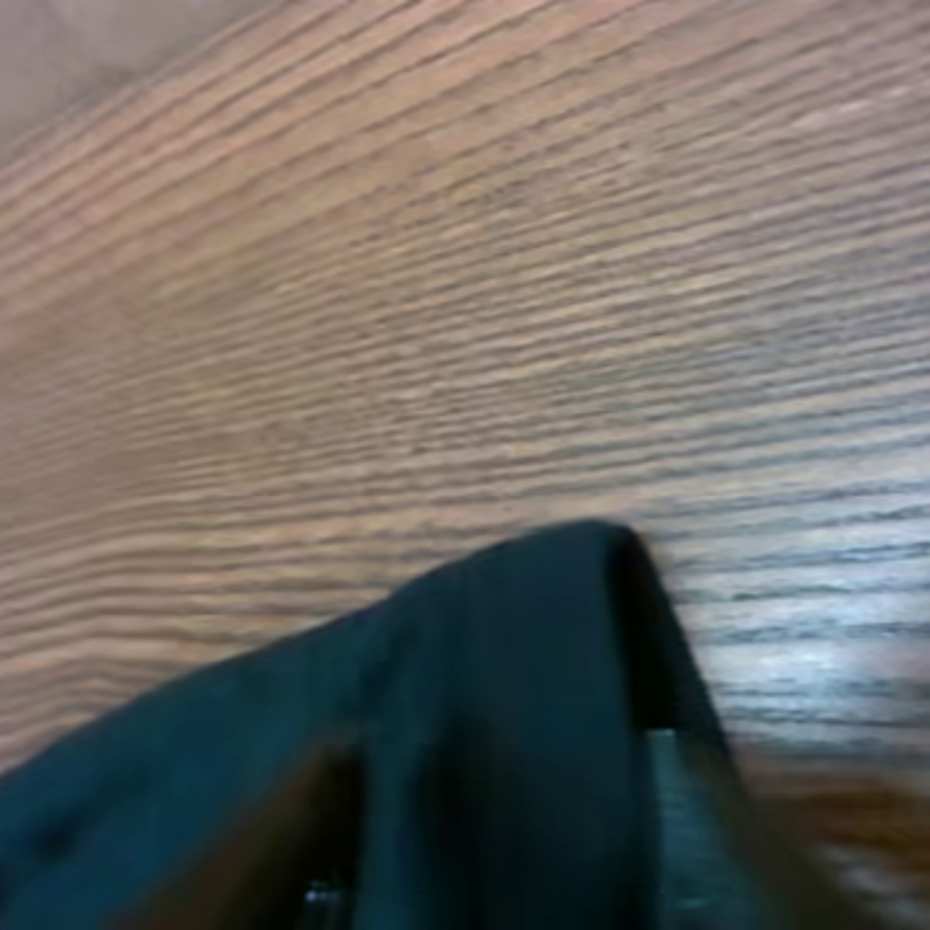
Quick one: depth of the garment seen at column 499, row 680? Measure in cm.
11.5 centimeters
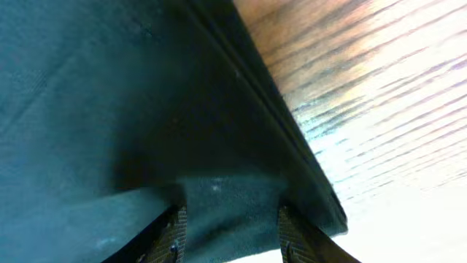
Quick one: depth of the garment seen at column 148, row 125? Measure in cm.
8.5 centimeters
